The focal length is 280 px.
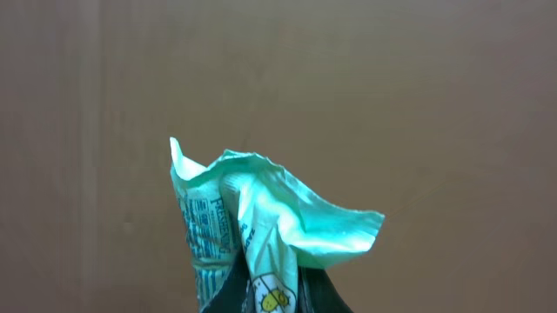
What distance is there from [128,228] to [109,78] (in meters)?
0.167

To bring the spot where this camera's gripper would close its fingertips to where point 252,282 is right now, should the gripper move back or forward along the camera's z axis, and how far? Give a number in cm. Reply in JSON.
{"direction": "back", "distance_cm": 2.8}

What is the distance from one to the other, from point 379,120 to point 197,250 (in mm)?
229

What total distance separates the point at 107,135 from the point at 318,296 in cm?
27.0

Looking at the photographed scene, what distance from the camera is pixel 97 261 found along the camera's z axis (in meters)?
0.335

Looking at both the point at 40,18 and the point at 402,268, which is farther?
the point at 402,268

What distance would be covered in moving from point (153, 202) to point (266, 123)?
0.151m

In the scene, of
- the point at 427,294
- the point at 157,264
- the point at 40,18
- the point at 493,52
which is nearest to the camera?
the point at 40,18

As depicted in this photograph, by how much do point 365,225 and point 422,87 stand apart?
0.221 metres

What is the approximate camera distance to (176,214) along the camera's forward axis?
0.313 metres

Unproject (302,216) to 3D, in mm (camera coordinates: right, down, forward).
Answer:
(8, 20, 91)

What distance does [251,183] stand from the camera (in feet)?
0.308

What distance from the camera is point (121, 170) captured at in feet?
0.931

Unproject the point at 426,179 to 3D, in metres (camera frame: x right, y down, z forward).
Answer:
(0.169, 0.027, 0.315)

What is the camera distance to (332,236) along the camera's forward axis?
0.088 m

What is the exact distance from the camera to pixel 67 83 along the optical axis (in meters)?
0.242

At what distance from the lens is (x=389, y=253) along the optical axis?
14.33 inches

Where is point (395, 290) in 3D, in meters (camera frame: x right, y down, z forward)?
(0.170, 0.193, 0.399)

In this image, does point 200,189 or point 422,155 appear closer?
point 200,189

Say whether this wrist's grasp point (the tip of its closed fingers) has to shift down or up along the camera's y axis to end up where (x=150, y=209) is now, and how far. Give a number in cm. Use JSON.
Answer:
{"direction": "down", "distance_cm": 2.4}

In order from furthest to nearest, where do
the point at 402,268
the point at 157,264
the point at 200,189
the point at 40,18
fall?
1. the point at 402,268
2. the point at 157,264
3. the point at 40,18
4. the point at 200,189

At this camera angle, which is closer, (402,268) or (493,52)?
(493,52)

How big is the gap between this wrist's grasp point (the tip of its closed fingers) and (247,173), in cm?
3.0

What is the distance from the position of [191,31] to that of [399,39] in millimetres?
174

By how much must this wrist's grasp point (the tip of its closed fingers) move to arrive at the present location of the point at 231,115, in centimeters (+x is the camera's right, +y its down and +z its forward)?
(-4.1, -7.3, 17.2)

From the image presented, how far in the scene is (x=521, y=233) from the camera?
368 millimetres

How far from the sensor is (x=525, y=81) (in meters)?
0.265
